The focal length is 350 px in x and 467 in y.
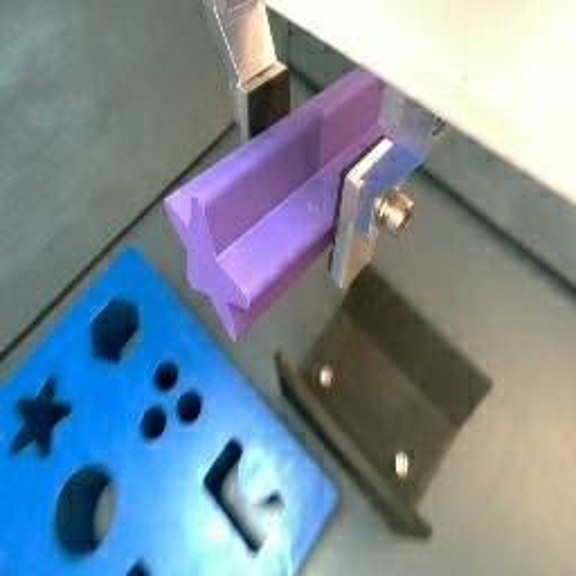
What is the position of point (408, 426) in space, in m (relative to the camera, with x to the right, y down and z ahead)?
(0.100, 0.081, 0.277)

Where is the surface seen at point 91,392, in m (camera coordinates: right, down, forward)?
(-0.142, 0.057, 0.262)

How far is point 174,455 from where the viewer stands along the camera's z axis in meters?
0.242

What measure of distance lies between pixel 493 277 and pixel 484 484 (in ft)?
0.455

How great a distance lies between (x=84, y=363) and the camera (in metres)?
0.270

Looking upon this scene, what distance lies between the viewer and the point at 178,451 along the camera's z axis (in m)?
0.242

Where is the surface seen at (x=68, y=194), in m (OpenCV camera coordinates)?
(-0.204, -0.069, 0.335)

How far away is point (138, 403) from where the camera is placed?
0.840 feet

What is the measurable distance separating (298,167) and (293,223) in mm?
19

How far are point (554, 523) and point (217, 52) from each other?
17.27 inches

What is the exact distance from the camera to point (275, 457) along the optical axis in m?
0.236

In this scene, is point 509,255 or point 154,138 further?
point 154,138

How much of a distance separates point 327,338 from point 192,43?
27.1 cm

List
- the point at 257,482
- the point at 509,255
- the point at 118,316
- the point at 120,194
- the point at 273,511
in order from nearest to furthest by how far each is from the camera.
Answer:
the point at 257,482 → the point at 273,511 → the point at 118,316 → the point at 509,255 → the point at 120,194

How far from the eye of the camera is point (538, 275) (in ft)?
1.046

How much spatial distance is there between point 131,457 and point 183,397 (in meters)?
0.046

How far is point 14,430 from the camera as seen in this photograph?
256 mm

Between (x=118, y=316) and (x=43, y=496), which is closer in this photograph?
(x=43, y=496)

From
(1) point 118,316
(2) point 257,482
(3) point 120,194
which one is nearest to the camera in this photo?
(2) point 257,482

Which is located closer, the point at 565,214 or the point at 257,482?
the point at 257,482

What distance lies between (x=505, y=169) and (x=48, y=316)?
0.446m

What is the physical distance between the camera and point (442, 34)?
0.065 m

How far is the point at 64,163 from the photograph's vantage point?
330 mm
